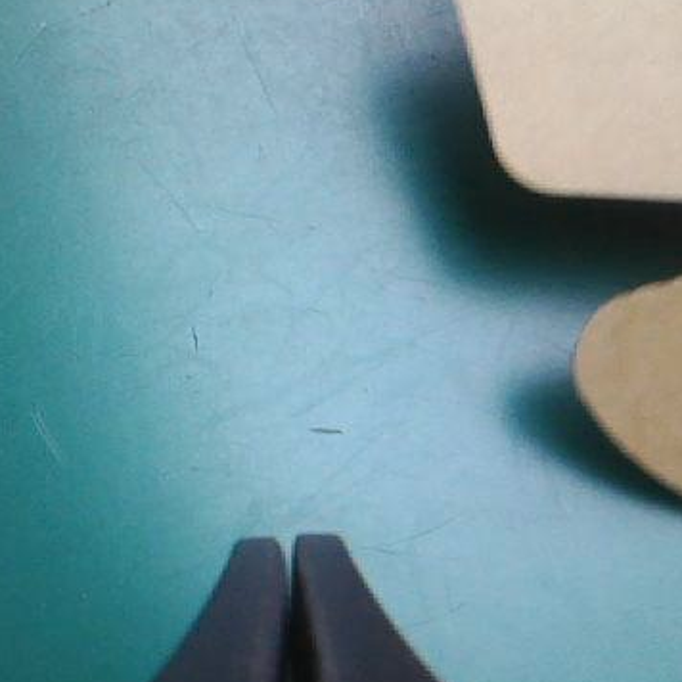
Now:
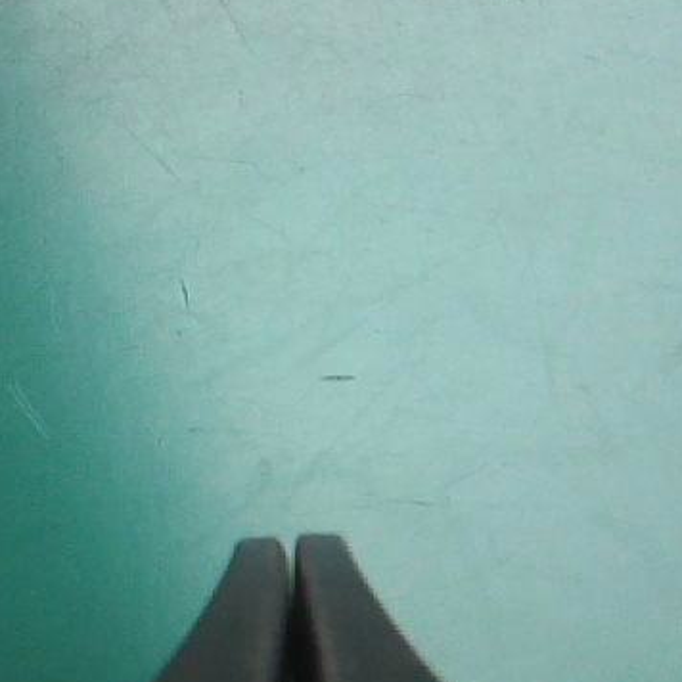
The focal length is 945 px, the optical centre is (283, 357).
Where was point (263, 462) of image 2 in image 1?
[254, 504]
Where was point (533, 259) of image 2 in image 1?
[510, 335]
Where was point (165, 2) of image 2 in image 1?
[196, 49]
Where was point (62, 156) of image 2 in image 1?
[89, 195]
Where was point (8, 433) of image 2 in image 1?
[27, 459]
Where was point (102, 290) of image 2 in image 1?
[120, 330]
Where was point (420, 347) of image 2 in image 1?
[402, 409]
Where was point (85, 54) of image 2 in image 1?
[116, 95]
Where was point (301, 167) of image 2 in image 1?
[310, 227]
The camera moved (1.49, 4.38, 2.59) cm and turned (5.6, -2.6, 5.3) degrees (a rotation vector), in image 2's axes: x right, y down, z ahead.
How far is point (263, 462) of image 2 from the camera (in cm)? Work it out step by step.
Match in image 1: (254, 504)
Lens distortion: small
Without the rotation = (254, 504) rotated by (-5.6, 2.6, -5.3) degrees = (315, 600)
Shift in y = 600 - 462 = 138 px
Pixels from centre = 600 - 357 = 243 px
Depth = (focal length * move down - pixels from centre * move ahead) / shift = (945 * 4.38 - 243 * 2.59) / 138 = (4139.1 - 629.37) / 138 = 3509.73 / 138 = 25.4 cm
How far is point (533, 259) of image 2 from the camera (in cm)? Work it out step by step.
Match in image 1: (510, 335)
Lens distortion: small
Without the rotation = (510, 335) rotated by (-5.6, 2.6, -5.3) degrees = (557, 404)
Shift in y = 404 - 259 = 145 px
Pixels from centre = 404 - 357 = 47 px
Depth = (focal length * move down - pixels from centre * move ahead) / shift = (945 * 4.38 - 47 * 2.59) / 145 = (4139.1 - 121.73) / 145 = 4017.37 / 145 = 27.7 cm
